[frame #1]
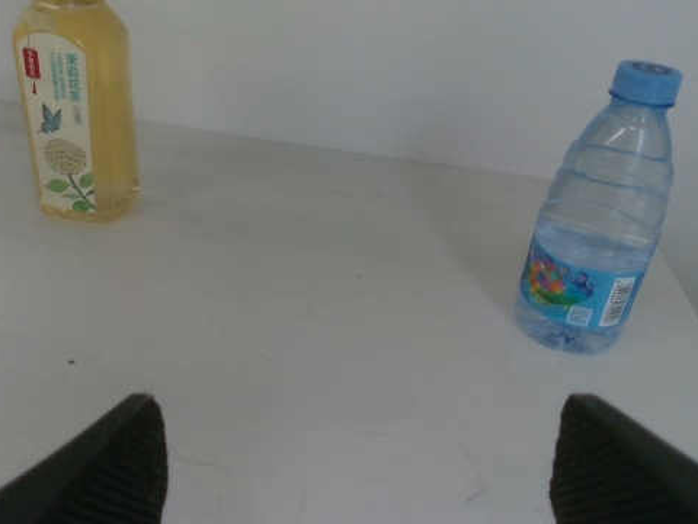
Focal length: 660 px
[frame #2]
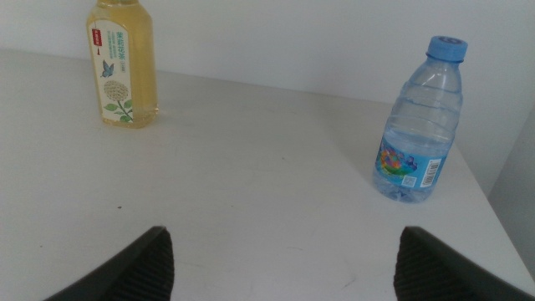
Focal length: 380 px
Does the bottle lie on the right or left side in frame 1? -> right
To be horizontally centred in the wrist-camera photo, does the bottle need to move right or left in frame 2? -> left
